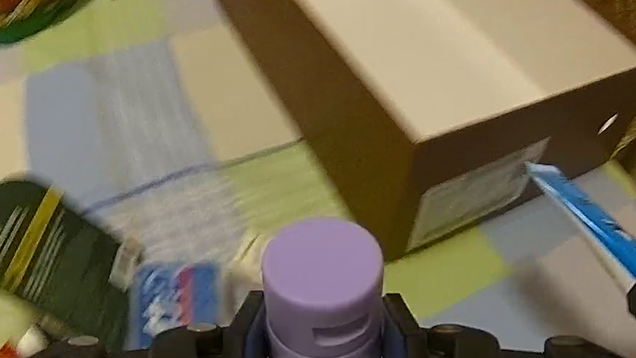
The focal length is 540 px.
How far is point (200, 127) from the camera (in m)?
0.411
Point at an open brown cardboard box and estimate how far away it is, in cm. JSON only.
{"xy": [448, 14], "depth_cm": 54.9}
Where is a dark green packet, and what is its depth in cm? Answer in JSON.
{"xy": [48, 255], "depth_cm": 27.0}
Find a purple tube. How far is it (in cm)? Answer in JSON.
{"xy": [322, 328], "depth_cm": 11.8}
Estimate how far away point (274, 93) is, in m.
0.437
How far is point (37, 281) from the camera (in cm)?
25.3
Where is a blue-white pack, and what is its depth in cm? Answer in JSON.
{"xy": [179, 299], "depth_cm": 28.4}
